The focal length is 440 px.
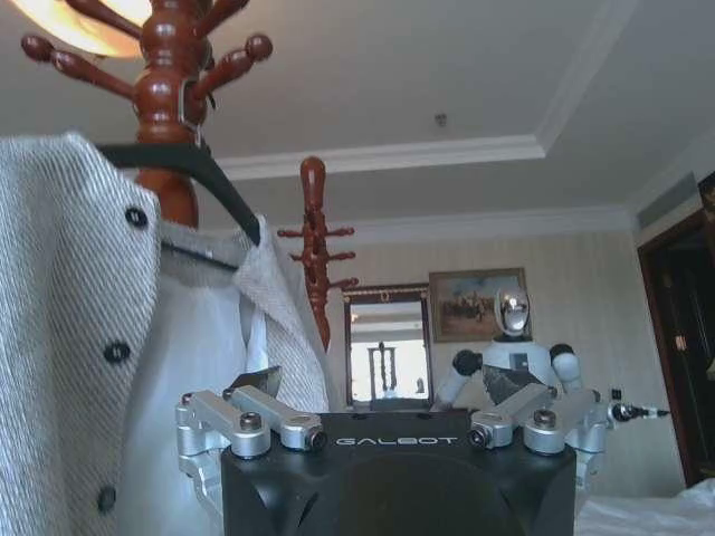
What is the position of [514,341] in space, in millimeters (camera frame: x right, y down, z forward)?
(662, 287, 1877)

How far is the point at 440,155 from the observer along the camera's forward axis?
3030 millimetres

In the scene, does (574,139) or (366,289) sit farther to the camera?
(366,289)

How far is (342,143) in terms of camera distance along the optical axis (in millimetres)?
2975

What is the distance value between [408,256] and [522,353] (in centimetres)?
214.9

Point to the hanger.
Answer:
[196,168]

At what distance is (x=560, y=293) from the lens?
372.5 cm

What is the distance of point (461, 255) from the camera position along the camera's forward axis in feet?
12.736

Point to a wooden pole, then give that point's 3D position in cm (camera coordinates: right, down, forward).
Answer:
[168, 79], at (-23.7, -24.1, 54.0)

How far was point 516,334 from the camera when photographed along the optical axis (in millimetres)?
1871

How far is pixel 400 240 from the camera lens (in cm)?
396.5

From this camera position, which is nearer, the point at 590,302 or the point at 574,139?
the point at 574,139

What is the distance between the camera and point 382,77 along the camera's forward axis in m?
2.377

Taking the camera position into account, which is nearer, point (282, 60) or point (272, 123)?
point (282, 60)

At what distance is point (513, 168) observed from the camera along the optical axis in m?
3.132

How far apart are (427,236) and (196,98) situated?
11.467 ft

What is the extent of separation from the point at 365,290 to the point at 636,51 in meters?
2.460

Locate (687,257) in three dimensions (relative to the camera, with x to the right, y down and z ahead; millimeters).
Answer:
(2660, -135, 3538)

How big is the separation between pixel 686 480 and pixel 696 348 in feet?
3.241

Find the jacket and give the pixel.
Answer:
(66, 335)
